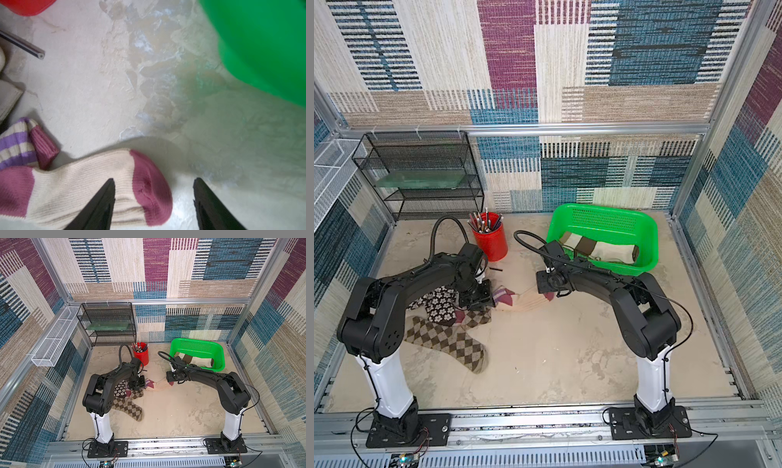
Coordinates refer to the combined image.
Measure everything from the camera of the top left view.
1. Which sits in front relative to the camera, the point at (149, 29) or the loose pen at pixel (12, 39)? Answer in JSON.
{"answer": "point at (149, 29)"}
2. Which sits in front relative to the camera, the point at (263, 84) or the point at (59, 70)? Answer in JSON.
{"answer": "point at (263, 84)"}
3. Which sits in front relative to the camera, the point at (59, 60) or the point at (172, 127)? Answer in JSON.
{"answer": "point at (172, 127)"}
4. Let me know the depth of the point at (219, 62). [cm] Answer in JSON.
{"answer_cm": 12.3}
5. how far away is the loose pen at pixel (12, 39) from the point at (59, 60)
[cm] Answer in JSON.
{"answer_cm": 7.1}
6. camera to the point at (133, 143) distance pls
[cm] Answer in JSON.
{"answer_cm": 13.7}
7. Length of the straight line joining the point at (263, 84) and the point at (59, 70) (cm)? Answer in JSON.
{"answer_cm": 21.5}
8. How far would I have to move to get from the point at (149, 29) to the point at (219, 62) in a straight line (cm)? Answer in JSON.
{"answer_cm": 7.7}
